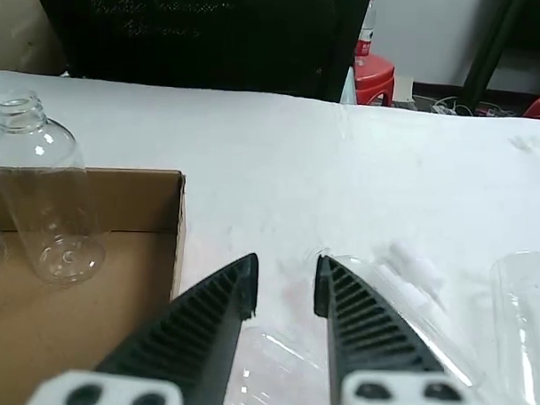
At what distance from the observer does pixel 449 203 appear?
329 millimetres

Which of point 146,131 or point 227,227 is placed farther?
point 146,131

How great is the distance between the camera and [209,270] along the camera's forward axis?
0.265 meters

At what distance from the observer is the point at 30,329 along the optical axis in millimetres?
226

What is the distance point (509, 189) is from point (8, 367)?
0.386 m

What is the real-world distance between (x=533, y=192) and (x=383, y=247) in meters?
0.167

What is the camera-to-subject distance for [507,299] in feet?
0.865

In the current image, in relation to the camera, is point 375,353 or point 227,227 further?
point 227,227

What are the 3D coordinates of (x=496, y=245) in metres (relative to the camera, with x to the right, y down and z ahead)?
(0.172, 0.033, 0.299)

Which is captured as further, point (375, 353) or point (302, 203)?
point (302, 203)

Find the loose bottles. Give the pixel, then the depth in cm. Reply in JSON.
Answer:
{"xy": [523, 312], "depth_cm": 25.7}

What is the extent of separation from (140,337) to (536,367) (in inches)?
9.48

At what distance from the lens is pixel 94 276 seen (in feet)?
0.831

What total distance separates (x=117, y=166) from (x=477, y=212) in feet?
0.979

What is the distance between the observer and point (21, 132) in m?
0.208

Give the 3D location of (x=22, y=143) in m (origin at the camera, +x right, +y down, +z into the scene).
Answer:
(-0.127, -0.030, 0.211)

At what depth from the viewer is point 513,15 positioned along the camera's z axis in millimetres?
1831

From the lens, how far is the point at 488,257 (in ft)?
0.952
